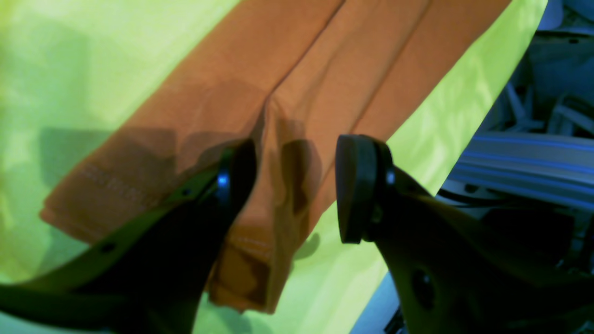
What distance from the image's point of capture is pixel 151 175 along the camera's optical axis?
110mm

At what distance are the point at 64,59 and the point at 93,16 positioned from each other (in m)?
0.020

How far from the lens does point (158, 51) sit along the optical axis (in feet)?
0.361

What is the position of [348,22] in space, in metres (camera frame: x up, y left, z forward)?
(0.092, -0.029, 0.156)

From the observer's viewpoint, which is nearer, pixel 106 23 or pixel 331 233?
pixel 106 23

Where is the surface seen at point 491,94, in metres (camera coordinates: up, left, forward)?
(0.076, -0.190, 0.251)

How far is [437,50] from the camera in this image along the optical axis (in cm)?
19.8

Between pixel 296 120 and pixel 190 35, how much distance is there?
65mm

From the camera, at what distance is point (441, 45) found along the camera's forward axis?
0.199 m

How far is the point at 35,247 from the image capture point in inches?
4.00

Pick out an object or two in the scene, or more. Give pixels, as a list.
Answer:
- shirt (251, 259)

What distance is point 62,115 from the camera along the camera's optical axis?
3.77 inches

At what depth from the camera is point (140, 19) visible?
10.5cm

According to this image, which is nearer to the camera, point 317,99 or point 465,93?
point 317,99

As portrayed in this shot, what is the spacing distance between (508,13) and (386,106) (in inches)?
7.33

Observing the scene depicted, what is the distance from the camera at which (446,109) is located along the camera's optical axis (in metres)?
0.219

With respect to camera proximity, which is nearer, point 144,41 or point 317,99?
point 144,41

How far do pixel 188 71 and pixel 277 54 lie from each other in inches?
1.89
